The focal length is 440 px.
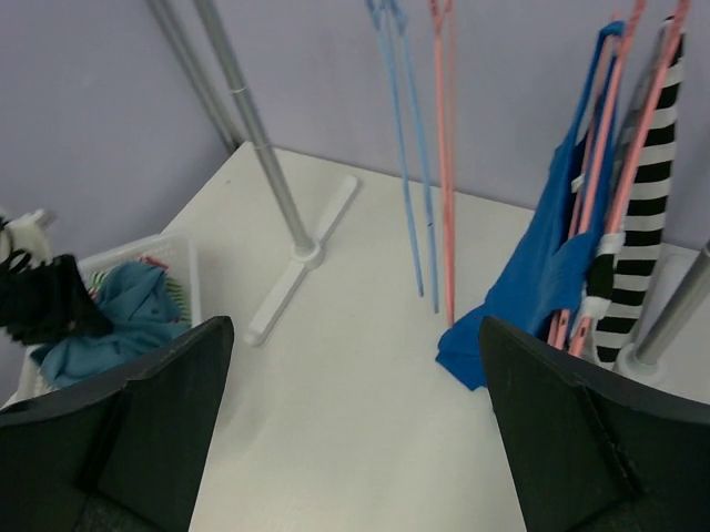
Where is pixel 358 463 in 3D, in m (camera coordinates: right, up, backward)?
(-0.001, -0.248, -0.556)

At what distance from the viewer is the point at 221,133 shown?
0.978 metres

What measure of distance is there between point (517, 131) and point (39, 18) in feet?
2.344

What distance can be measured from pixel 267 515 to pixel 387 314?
317 mm

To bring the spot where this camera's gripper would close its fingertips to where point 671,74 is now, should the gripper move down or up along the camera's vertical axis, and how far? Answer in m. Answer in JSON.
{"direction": "up", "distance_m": 0.194}

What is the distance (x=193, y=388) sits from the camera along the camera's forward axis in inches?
4.51

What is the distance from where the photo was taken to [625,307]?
521 millimetres

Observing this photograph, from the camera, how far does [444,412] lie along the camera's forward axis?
1.881 ft

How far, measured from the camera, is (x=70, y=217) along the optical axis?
2.472 feet

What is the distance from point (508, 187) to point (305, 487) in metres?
0.553

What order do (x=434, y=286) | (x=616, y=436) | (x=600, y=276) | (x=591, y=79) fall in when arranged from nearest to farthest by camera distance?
(x=616, y=436) < (x=600, y=276) < (x=591, y=79) < (x=434, y=286)

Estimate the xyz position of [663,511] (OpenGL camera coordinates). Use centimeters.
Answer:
(4.5, -3.6, -6.3)

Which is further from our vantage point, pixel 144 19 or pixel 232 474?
pixel 144 19

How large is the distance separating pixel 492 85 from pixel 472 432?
1.529 ft

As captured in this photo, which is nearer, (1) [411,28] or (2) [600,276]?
(2) [600,276]

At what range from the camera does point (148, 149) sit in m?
0.840

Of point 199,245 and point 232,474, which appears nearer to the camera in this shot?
point 232,474

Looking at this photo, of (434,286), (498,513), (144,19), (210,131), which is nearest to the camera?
(498,513)

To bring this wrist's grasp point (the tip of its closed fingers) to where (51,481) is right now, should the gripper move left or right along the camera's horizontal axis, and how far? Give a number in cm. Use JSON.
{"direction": "left", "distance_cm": 4.3}

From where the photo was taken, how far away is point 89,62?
0.700 metres

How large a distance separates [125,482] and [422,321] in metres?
0.591

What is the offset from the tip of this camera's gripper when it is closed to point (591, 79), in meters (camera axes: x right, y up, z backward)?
(0.208, 0.190, -0.233)

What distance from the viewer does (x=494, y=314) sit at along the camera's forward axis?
58.0 cm

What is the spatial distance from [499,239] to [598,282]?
46.1 centimetres

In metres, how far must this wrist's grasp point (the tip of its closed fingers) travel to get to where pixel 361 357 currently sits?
0.503

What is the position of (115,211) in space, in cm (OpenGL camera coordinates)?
(-46.5, 11.4, -82.4)

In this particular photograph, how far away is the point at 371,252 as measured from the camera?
2.457ft
